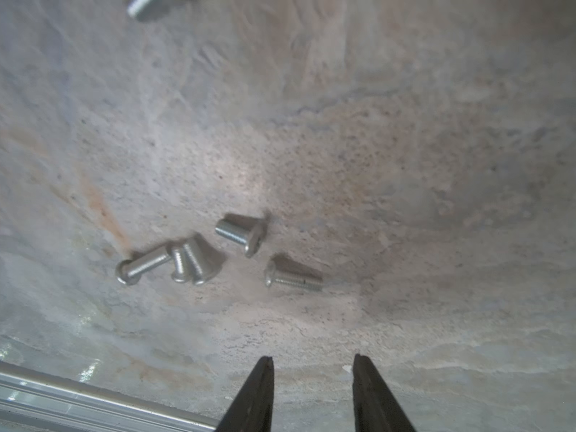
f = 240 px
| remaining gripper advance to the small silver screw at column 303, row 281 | 1.4cm. |
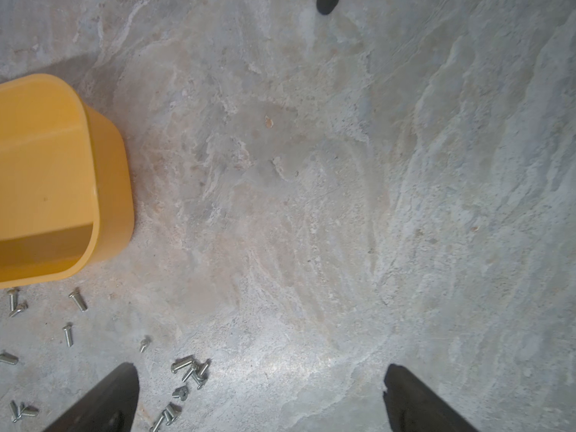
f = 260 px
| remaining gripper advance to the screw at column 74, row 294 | 16.4cm. |
